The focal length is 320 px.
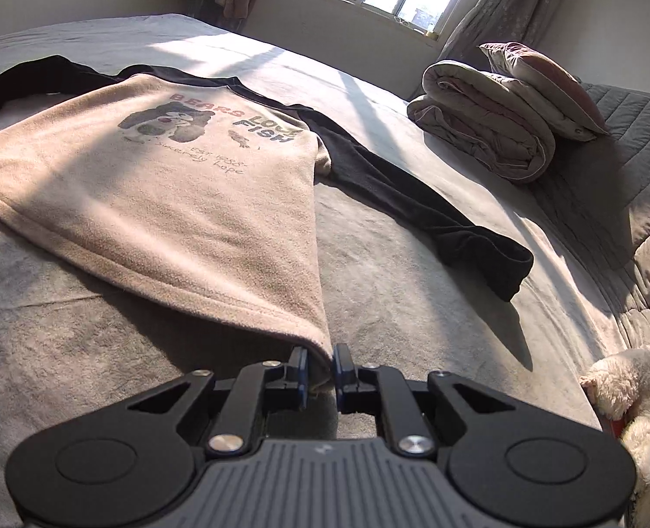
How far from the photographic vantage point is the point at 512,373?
0.759ft

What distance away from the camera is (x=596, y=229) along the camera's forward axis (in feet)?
2.03

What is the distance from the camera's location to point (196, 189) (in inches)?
8.57

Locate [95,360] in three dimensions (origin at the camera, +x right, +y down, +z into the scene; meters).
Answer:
(-0.107, 0.045, 0.119)

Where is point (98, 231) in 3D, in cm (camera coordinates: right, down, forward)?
(-12.5, -1.9, 14.7)

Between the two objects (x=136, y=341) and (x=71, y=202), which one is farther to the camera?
(x=71, y=202)

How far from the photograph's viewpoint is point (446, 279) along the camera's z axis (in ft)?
0.98

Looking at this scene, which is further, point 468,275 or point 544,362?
point 468,275

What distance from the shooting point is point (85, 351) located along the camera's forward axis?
120 mm

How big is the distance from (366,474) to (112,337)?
5.50 inches

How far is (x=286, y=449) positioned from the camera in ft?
0.18

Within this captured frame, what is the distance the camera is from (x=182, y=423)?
0.06 m

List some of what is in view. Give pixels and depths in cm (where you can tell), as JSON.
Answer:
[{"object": "white plush toy", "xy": [632, 384]}, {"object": "shirt", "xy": [179, 201], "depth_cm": 19.7}]

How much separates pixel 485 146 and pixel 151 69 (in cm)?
92.2

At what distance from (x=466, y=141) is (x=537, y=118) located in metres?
0.27

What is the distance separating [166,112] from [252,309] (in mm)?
305

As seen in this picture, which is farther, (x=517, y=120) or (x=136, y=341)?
(x=517, y=120)

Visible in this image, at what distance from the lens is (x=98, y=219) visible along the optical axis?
0.505ft
